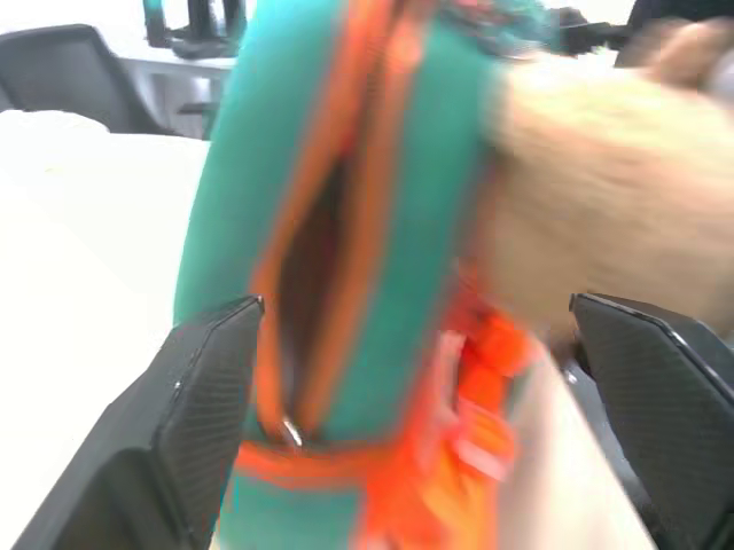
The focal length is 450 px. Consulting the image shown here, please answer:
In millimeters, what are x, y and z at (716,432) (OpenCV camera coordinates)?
(49, 22, 63)

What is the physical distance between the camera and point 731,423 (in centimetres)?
6.3

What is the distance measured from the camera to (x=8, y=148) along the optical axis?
400 mm

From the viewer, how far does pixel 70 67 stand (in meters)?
0.88

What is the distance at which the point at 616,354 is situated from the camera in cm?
8.7

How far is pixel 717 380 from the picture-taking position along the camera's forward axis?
6.3 centimetres

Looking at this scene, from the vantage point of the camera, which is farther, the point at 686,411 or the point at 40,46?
the point at 40,46

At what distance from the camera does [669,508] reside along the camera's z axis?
0.07 metres

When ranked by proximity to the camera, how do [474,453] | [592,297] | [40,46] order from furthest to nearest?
[40,46], [474,453], [592,297]

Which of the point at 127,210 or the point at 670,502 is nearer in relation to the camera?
the point at 670,502

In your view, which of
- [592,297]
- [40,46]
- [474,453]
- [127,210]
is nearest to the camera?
[592,297]

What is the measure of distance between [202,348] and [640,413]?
0.07 metres

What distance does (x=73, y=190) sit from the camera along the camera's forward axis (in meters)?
0.49

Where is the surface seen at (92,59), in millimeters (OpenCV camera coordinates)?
(-554, -441, 900)

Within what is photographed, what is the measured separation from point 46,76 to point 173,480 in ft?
3.56

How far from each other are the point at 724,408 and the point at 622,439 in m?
0.03

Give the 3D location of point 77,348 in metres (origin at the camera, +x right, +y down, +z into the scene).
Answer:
(-0.209, 0.052, 0.322)

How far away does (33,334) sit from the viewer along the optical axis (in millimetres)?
328

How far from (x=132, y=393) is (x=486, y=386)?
202 mm

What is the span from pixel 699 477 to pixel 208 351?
0.253ft

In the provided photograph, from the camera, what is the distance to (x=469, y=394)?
0.777ft

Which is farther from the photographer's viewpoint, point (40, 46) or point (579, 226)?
point (40, 46)

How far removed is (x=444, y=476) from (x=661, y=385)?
0.16m
